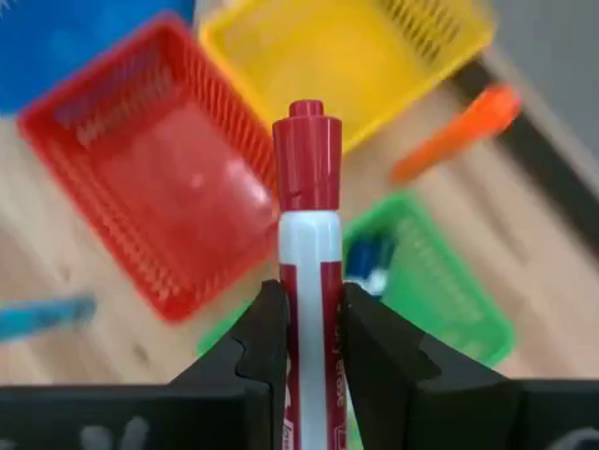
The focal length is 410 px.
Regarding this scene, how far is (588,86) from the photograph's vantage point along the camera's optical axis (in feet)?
3.510

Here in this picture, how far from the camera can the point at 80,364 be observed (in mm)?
262

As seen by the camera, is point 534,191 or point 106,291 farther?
point 534,191

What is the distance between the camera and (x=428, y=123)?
1.014ft

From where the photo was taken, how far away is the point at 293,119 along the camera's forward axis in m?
0.094

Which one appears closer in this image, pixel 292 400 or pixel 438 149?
pixel 292 400

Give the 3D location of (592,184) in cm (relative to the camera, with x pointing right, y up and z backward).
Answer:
(20.9, 2.9, -30.1)

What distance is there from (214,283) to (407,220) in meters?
0.122

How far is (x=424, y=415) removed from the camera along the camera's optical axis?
0.187ft

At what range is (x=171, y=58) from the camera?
0.260m

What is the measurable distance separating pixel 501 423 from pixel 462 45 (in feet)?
0.944

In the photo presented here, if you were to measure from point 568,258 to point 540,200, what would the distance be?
0.046 meters

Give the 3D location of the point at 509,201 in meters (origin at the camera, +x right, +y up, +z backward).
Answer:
(0.155, 0.017, -0.309)

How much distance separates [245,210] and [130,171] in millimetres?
85

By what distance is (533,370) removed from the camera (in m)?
0.297

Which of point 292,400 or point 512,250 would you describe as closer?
point 292,400

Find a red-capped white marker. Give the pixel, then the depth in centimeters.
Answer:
[305, 261], 9.5 centimeters

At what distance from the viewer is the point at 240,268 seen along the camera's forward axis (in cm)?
22.5
